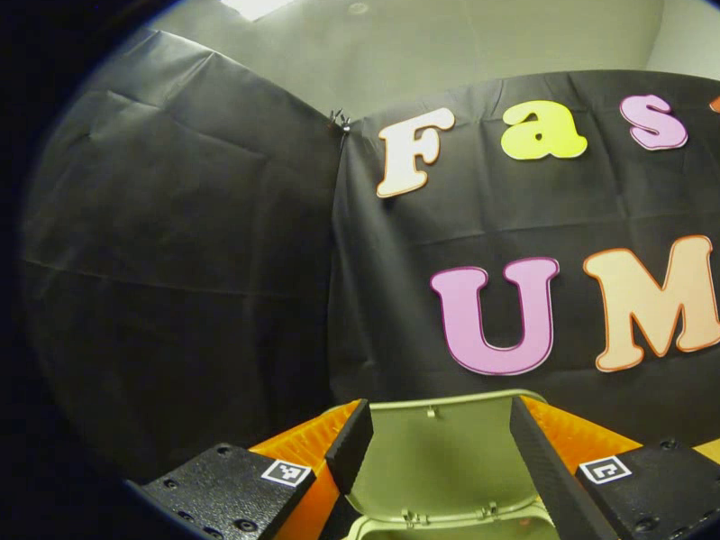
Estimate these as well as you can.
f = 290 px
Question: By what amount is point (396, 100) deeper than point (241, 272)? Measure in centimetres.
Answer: 31.7 centimetres

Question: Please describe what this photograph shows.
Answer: A gripper with orange and black fingers is positioned before an open green hinged container, with black sheeting behind it bearing large colorful cutout letters.

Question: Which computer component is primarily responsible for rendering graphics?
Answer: The graphics processing unit (GPU).

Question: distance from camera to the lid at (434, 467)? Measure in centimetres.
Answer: 18.2 centimetres

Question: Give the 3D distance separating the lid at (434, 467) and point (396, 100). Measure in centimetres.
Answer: 119.2 centimetres

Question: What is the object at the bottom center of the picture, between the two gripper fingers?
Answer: It is an open, pale green container with a hinged lid.

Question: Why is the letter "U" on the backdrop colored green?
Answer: It is not green; it is pinkish purple.

